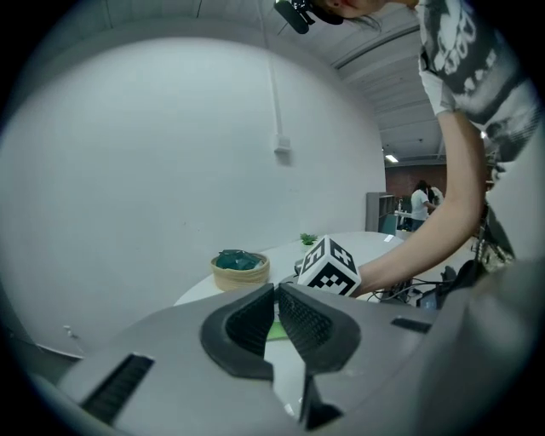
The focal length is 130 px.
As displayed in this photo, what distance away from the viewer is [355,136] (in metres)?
1.07

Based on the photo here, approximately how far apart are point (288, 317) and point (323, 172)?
94.2 cm

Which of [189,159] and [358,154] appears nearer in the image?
[189,159]

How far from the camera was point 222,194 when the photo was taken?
563 millimetres

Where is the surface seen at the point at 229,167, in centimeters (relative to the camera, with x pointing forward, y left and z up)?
(56.3, 20.7, 23.9)

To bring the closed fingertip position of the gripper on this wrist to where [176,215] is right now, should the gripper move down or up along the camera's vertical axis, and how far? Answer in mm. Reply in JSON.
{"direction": "up", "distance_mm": 67}

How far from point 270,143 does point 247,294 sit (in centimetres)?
73.0

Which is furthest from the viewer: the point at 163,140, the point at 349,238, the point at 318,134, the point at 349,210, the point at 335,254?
the point at 349,210

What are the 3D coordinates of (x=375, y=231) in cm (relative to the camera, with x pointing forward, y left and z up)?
(119.6, -113.0, -14.4)

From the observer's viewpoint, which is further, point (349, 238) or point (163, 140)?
point (349, 238)

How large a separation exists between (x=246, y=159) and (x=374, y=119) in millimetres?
2222

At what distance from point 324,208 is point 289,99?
80.1cm

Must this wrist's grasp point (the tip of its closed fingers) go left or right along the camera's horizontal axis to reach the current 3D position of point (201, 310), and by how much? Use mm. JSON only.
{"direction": "left", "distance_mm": 49}

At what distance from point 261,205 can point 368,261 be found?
57.3 cm

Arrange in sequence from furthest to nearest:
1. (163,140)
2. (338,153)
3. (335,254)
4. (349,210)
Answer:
(349,210) → (338,153) → (163,140) → (335,254)

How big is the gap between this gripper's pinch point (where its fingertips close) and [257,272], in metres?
0.29

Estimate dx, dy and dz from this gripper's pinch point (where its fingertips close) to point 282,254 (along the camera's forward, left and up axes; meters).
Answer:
(0.527, -0.036, -0.130)

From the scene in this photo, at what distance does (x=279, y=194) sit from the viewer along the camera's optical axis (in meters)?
0.71

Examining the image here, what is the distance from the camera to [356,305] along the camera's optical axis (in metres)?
0.06

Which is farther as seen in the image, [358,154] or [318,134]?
[358,154]

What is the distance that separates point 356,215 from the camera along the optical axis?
1.16 metres

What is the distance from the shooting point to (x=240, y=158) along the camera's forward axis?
583 millimetres

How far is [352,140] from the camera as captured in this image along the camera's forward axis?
1.04 meters

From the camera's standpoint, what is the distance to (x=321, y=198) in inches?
34.54

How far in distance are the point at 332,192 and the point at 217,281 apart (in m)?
0.94

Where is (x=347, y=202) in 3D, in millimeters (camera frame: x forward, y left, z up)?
(1056, -667, 143)

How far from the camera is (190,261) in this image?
51.6cm
